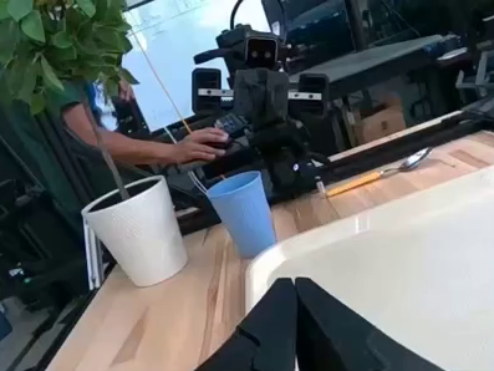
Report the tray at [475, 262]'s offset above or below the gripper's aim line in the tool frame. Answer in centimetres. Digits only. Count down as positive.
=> 11.8
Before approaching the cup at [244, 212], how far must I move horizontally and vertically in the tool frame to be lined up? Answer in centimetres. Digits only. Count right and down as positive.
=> (-2.8, 12.3)
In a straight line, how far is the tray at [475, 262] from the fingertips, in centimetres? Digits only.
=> 35.2
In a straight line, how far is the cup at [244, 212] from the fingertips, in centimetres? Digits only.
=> 44.3
